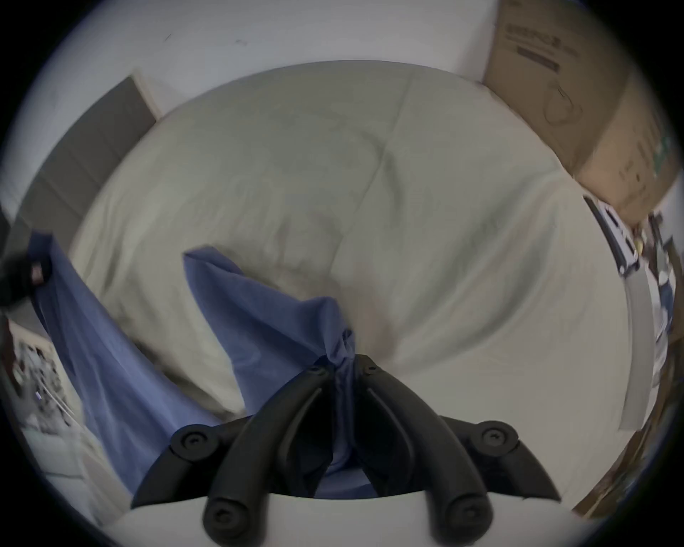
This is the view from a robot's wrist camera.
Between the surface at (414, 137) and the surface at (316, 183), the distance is 135 millimetres.
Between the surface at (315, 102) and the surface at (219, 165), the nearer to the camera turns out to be the surface at (219, 165).
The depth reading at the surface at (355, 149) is 190 millimetres.
